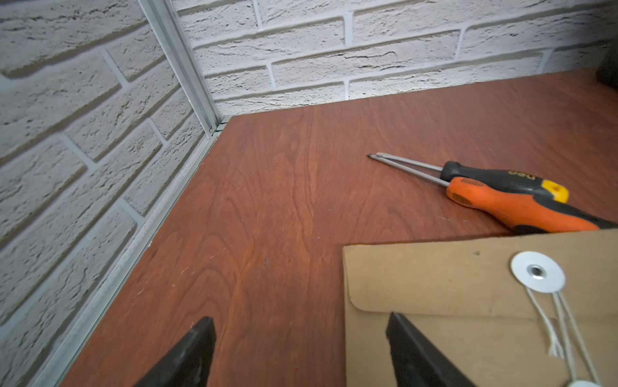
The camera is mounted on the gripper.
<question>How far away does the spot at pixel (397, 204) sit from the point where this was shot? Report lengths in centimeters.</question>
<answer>22.1 centimeters.</answer>
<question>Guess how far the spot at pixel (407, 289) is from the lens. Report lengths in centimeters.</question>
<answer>Approximately 15.7 centimeters.</answer>
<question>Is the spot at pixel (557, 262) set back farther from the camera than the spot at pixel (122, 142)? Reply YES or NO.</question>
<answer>NO.</answer>
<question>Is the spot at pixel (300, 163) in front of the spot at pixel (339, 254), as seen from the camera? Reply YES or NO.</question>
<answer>NO.</answer>
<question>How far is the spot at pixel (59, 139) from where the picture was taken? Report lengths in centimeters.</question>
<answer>That's 20.7 centimeters.</answer>
